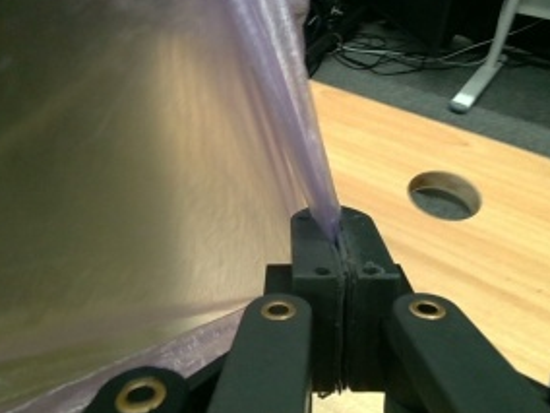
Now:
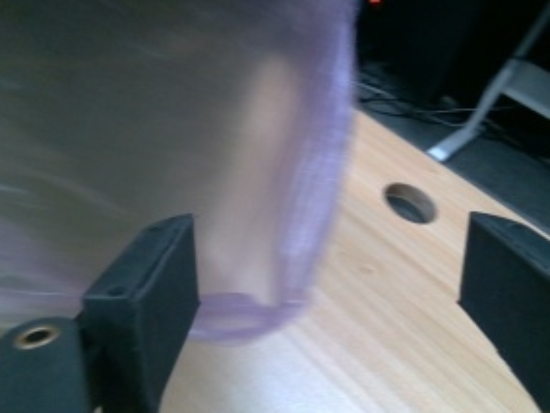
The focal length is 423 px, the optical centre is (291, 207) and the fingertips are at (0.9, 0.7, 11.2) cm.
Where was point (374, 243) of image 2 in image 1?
[412, 263]
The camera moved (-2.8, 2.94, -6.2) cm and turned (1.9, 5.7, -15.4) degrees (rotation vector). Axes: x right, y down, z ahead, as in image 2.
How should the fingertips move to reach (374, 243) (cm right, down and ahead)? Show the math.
Same point in image 1: (412, 263)
Lens distortion: small
With the camera's turn undone = (412, 263) rotated by (-1.9, -5.7, 15.4) degrees = (348, 300)
Disparity in y = 300 − 243 = 57 px
Pixels from centre = 300 − 207 = 93 px
Depth = (focal length × move down − pixels from centre × move ahead) ÷ disparity = (423 × 2.94 − 93 × (-6.2)) ÷ 57 = (1243.62 − (-576.6)) ÷ 57 = 1820.22 ÷ 57 = 31.9 cm
Right of the camera = (x − centre x) × depth ÷ focal length = (374 − 291) × 31.9 ÷ 423 = 6.3 cm
Down from the camera = (y − centre y) × depth ÷ focal length = (243 − 207) × 31.9 ÷ 423 = 2.7 cm
From the fingertips = (right, down, depth) − fingertips = (6.3, 2.7, 31.9) − (0.9, 0.7, 11.2) = (5.4, 2.0, 20.7) cm
Between the fingers? no
